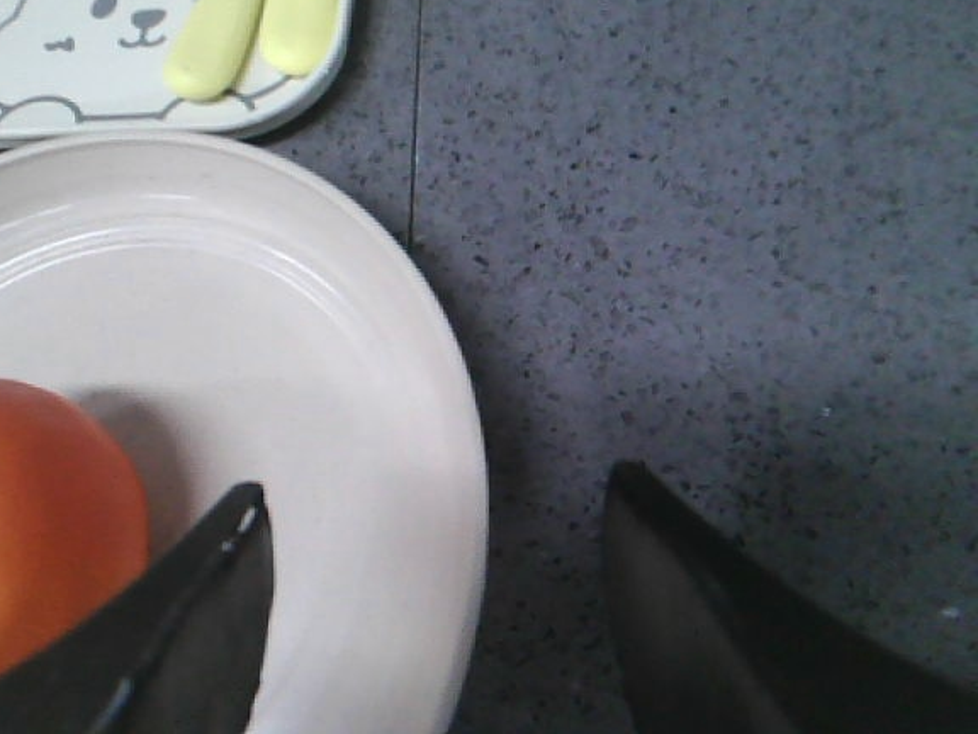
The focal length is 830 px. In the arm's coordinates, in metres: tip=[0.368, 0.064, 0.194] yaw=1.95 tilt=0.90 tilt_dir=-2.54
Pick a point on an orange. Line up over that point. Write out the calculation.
Orange: pixel (17, 500)
Going straight down, the gripper lands at: (532, 608)
Error right in the image ~ -0.084 m
Error up in the image ~ 0.017 m
Image right, in the arm's axes = (cos(yaw), sin(yaw)) = (cos(1.95), sin(1.95)) = (-0.370, 0.929)
Image up, in the arm's axes = (-sin(yaw), cos(yaw)) = (-0.929, -0.370)
Move = error right * image right + error up * image up = -0.084 * (-0.370, 0.929) + 0.017 * (-0.929, -0.370) = (0.015, -0.084) m
New position = tip + move = (0.368, 0.064) + (0.015, -0.084) = (0.383, -0.020) m
Length of the move = sqrt(0.015**2 + (-0.084)**2) = 0.085 m
Already lined up (within 0.02 m)? 0.085 >= 0.02, so no
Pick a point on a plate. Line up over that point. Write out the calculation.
Plate: pixel (180, 282)
Going straight down, the gripper lands at: (532, 608)
Error right in the image ~ -0.082 m
Error up in the image ~ 0.084 m
Image right, in the arm's axes = (cos(yaw), sin(yaw)) = (cos(1.95), sin(1.95)) = (-0.370, 0.929)
Image up, in the arm's axes = (-sin(yaw), cos(yaw)) = (-0.929, -0.370)
Move = error right * image right + error up * image up = -0.082 * (-0.370, 0.929) + 0.084 * (-0.929, -0.370) = (-0.048, -0.107) m
New position = tip + move = (0.368, 0.064) + (-0.048, -0.107) = (0.320, -0.043) m
Length of the move = sqrt((-0.048)**2 + (-0.107)**2) = 0.117 m
Already lined up (within 0.02 m)? 0.117 >= 0.02, so no
